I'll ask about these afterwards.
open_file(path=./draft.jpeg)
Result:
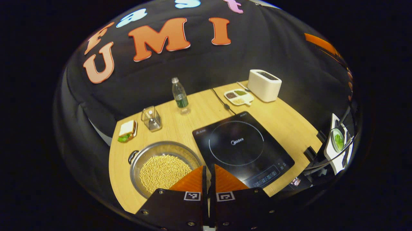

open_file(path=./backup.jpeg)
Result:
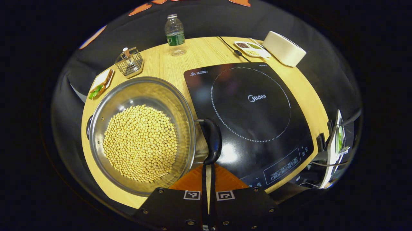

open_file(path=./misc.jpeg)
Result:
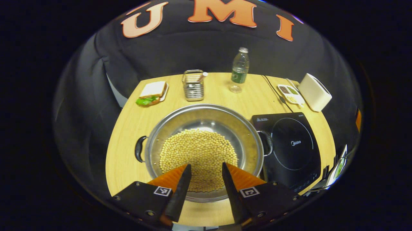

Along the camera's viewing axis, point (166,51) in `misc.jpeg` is 0.419 meters out.
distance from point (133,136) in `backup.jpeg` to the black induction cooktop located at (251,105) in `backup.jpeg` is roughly 0.268 meters
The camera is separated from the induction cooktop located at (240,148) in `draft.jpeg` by 0.310 meters.
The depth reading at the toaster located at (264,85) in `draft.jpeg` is 0.482 meters.
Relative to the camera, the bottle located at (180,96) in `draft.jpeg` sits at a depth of 0.486 meters.
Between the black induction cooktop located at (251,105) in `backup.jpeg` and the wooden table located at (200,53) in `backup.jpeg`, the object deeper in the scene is the wooden table.
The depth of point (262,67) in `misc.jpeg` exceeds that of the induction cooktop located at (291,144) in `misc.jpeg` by 0.310 meters.
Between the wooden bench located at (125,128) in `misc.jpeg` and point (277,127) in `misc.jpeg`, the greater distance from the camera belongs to the wooden bench located at (125,128) in `misc.jpeg`.
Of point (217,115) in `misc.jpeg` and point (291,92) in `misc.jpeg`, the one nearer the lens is point (217,115) in `misc.jpeg`.
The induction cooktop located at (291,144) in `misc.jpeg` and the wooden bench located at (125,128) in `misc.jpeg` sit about 0.598 meters from each other.
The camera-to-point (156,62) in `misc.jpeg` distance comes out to 0.481 meters.
